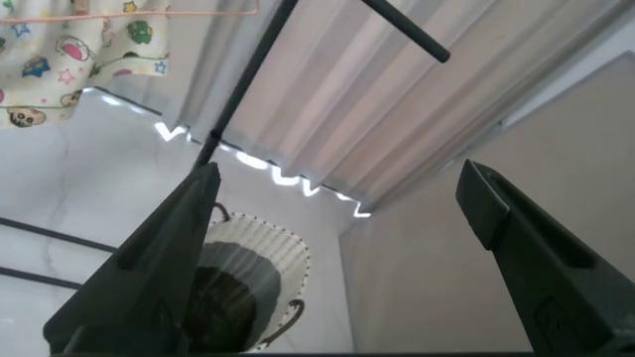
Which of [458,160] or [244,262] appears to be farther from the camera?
[458,160]

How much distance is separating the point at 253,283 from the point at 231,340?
19.2 cm

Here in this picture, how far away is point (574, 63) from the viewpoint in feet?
3.981

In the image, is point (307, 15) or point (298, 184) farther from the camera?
point (298, 184)

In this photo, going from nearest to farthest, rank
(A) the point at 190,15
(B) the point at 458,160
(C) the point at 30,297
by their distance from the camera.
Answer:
(C) the point at 30,297, (A) the point at 190,15, (B) the point at 458,160

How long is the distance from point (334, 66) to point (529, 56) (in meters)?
0.738

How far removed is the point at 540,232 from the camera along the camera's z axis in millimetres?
136

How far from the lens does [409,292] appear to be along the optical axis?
1.324 m

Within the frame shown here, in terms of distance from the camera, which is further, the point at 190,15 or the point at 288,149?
the point at 288,149

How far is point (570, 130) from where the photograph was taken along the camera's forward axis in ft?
3.571

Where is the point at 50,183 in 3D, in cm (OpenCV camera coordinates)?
(-91.0, 2.2, 109.0)

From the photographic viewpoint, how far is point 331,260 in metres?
1.632

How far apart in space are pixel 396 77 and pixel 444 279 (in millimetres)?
814

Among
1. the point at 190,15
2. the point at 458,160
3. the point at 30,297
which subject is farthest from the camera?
the point at 458,160

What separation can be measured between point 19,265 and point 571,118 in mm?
1819

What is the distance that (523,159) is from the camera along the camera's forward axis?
1.175 meters

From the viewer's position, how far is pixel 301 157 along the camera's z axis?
5.365 ft

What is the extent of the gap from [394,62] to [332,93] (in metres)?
0.276

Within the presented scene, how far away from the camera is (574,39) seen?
45.95 inches

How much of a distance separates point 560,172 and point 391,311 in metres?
0.818

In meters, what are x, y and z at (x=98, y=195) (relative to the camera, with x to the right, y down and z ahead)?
(-0.786, 0.066, 1.158)

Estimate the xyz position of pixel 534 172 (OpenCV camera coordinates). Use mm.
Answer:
(773, -20, 1127)

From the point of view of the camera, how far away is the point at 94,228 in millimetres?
1095
